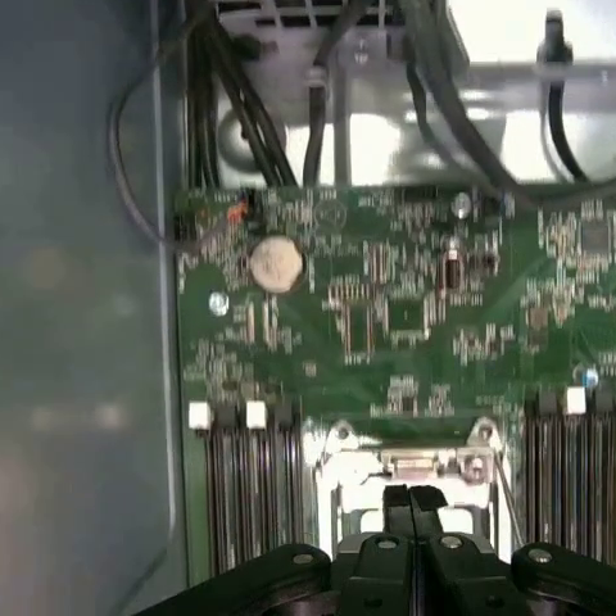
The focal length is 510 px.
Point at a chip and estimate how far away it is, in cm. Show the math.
Location: (594, 230)
Edges: (595, 221), (595, 253)
Apparent size = 253 - 221 = 32 px
Physical size ≈ 1.2 cm
Depth = focal length · physical size / apparent size = 510 · 1.2 / 32 = 19.1 cm
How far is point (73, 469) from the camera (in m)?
0.133
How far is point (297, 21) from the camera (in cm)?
19.3
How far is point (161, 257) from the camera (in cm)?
18.9
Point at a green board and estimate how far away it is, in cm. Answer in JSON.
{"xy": [401, 313], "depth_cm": 19.8}
